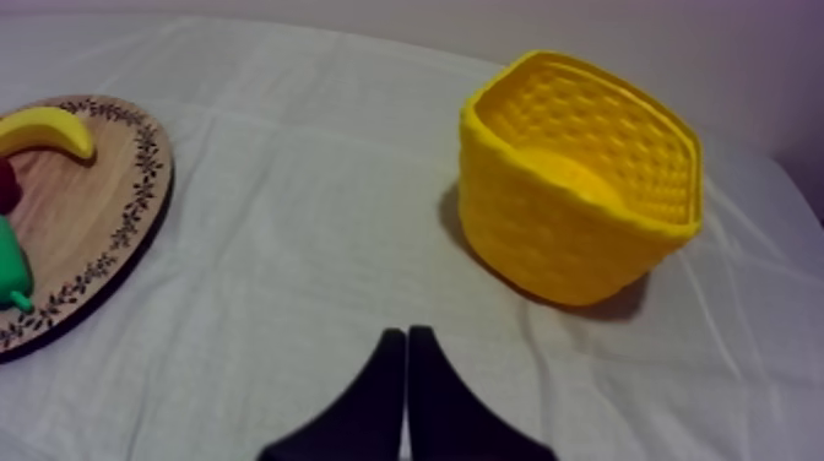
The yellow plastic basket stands 100 mm high.
